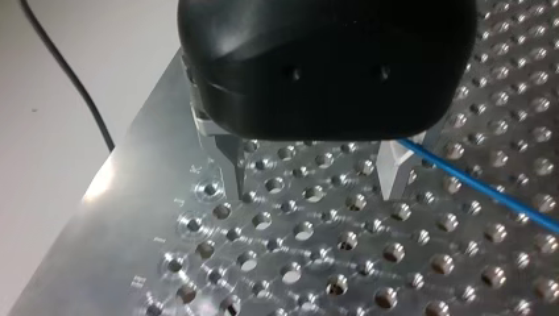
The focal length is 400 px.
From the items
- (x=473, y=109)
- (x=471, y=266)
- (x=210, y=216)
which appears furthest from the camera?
(x=473, y=109)

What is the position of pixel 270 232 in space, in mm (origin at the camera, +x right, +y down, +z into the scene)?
(-6, 29, 185)

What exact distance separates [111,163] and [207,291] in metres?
0.091

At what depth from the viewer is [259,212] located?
0.627ft

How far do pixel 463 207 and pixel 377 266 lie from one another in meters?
0.049

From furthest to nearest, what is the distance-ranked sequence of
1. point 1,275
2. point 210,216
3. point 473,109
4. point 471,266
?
point 1,275, point 473,109, point 210,216, point 471,266

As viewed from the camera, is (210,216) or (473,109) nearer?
(210,216)

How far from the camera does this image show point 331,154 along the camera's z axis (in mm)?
205

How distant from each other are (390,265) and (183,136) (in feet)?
0.415

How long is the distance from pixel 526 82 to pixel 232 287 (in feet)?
0.622

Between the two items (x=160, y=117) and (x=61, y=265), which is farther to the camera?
(x=160, y=117)

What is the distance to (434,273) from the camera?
0.556 ft

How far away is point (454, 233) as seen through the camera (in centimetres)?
17.8

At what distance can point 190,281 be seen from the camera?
0.576ft

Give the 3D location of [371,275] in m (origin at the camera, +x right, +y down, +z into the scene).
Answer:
(0.037, 0.045, 0.171)

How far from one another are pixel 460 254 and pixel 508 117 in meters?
0.083

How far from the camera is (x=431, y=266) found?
0.561 feet

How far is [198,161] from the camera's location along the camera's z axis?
8.28 inches

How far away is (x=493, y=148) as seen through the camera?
199 mm

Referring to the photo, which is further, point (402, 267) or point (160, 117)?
point (160, 117)

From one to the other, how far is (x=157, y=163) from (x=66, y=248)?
5.8 centimetres

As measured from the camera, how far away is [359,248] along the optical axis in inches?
7.00

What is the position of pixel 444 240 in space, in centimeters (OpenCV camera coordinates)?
(7.1, 3.1, 17.7)
